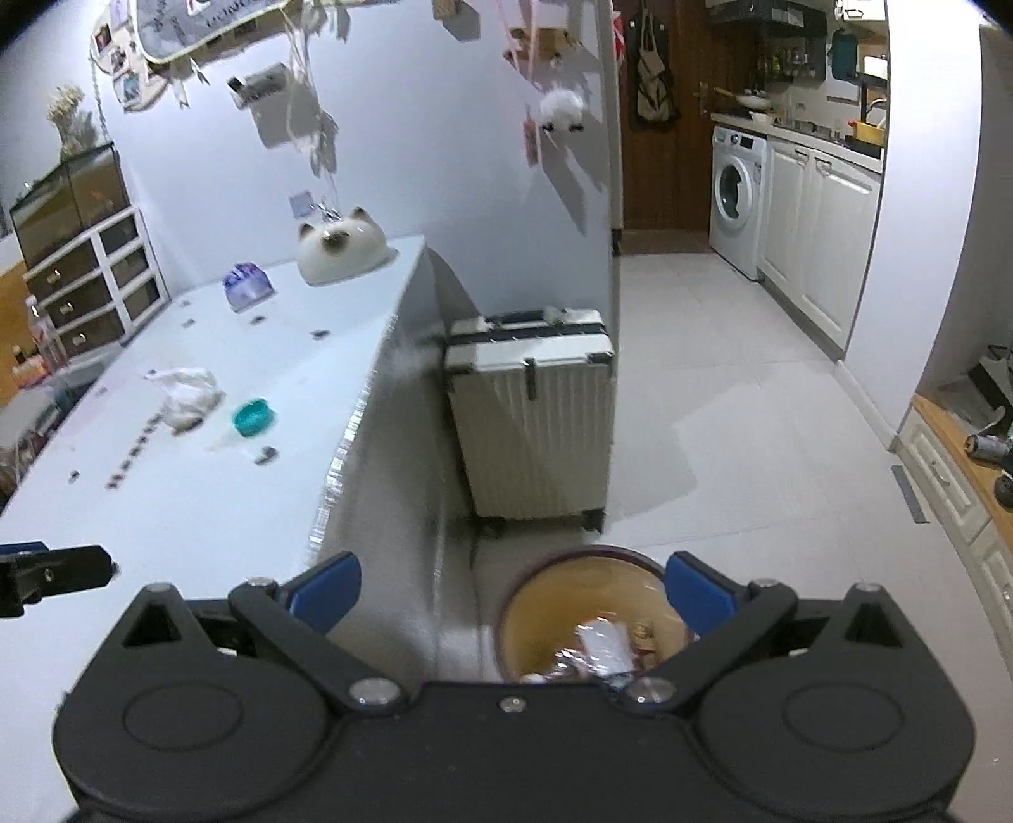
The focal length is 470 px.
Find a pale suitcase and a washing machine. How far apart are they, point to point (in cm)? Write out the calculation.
Pale suitcase: pixel (529, 381), depth: about 93.3 cm
Washing machine: pixel (740, 156), depth: about 201.1 cm
Gap in the image plane: about 186.5 cm
Depth gap = 201.1 - 93.3 = 107.8 cm
Total distance = sqrt(gap in the image plane^2 + depth gap^2) = sqrt(186.5^2 + 107.8^2) = 215.4 cm
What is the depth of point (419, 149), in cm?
81.9
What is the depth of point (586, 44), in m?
0.668
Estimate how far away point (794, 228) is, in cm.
176.1
